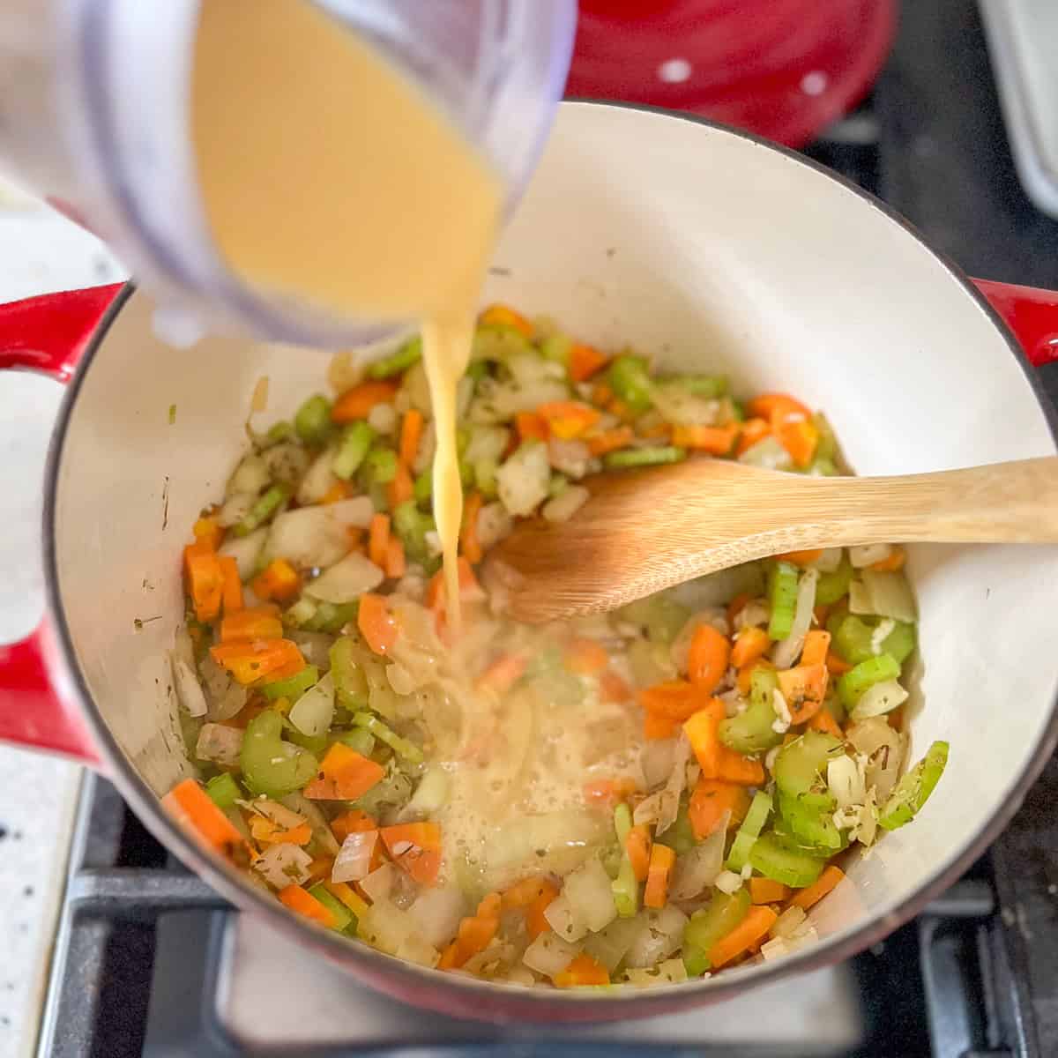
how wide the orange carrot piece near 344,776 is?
1.3 cm
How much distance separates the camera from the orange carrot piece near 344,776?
37.3 cm
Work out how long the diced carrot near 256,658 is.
2.1 cm
